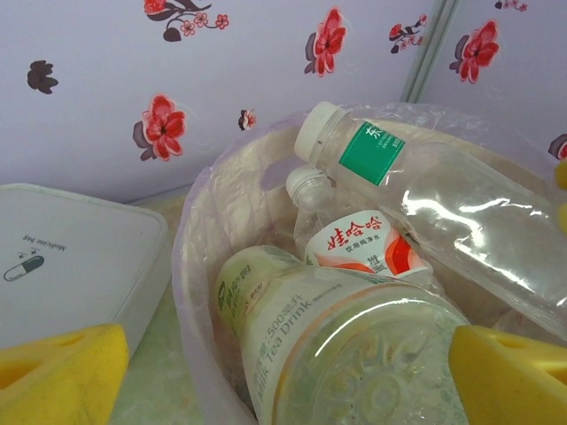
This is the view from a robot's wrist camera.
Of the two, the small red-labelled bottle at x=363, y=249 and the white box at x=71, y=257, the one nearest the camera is the small red-labelled bottle.
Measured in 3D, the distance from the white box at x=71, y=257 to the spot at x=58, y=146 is 19.3 centimetres.
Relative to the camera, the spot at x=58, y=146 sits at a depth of 49.8 centimetres.
